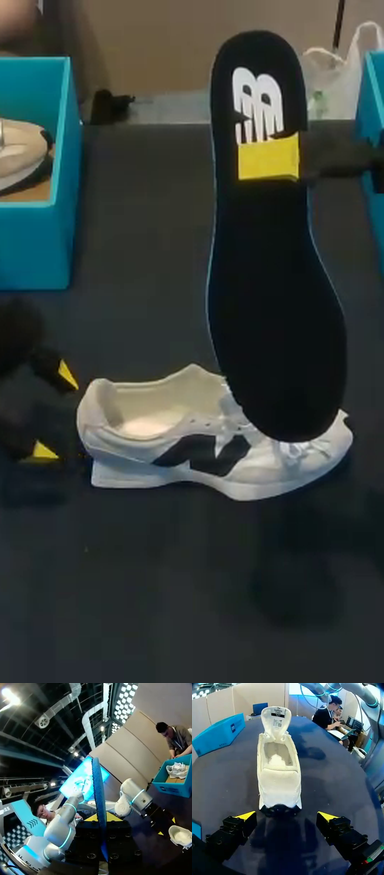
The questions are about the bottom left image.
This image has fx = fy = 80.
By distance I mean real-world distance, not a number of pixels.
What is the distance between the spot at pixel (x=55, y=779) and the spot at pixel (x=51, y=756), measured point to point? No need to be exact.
Straight line: 2.0 m.

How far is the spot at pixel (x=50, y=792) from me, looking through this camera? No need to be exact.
Approximately 6.9 m.

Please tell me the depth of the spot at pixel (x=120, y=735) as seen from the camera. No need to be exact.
That's 2.1 m.

